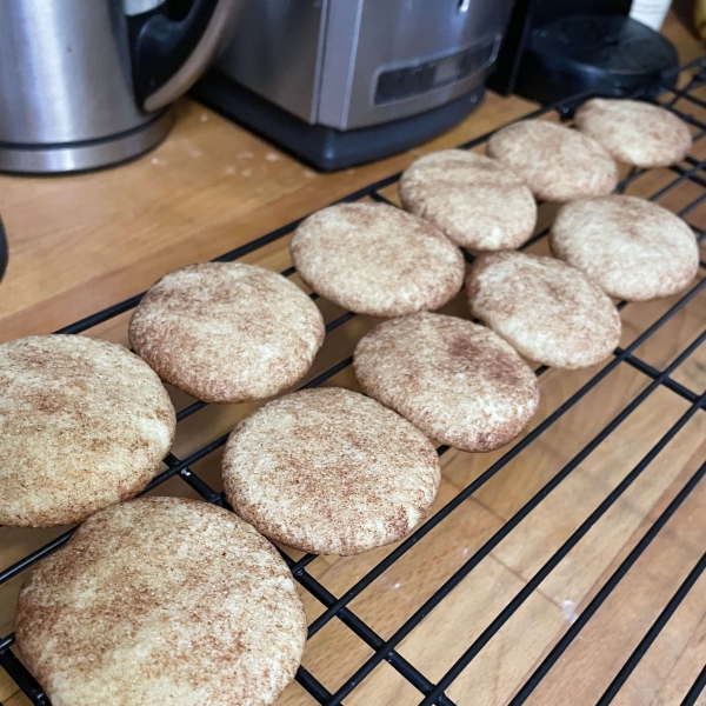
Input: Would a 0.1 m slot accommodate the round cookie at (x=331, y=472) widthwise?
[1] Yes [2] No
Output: 1
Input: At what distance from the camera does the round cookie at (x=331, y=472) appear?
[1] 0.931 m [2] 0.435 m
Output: 2
